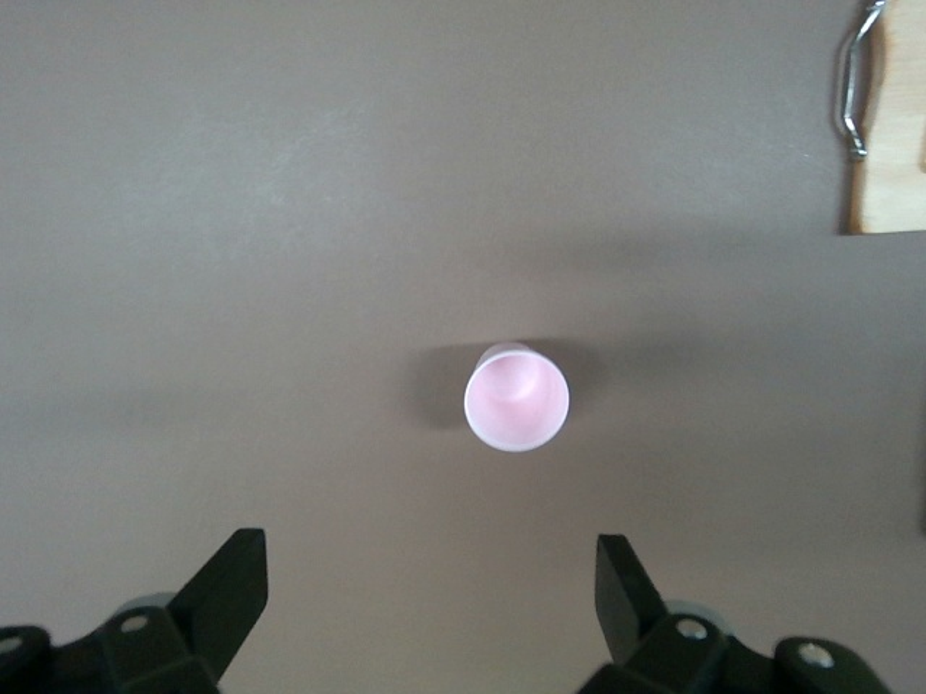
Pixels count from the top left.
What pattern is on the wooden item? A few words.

Faint, light wood grain

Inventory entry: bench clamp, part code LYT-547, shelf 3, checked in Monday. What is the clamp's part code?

The clamp's part code is LYT-547.

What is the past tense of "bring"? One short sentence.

The past tense of "bring" is "brought".

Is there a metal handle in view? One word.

Yes

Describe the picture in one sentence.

A small cup with a pink interior sits on a plain grey surface between two black gripper fingers, with part of a wooden board with a metal handle at the upper right.

Determine if the end effector, advanced 0.5 m along its pointing direction, would still be short of the cup seen at (517,398). Format: JSON

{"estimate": false}

